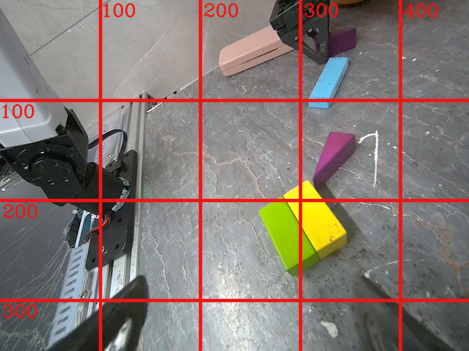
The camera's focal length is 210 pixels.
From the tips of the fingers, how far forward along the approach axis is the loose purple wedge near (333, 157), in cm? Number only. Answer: 13.2
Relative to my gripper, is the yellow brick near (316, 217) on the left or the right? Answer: right
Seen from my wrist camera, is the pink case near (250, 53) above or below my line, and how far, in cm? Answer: up by 9.4
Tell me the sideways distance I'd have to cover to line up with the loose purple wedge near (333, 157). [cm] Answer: right by 8.0
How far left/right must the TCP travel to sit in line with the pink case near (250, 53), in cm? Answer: left by 1.1
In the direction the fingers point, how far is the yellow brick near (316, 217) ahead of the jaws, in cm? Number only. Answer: 8.4
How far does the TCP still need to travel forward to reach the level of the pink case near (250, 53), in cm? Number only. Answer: 38.2
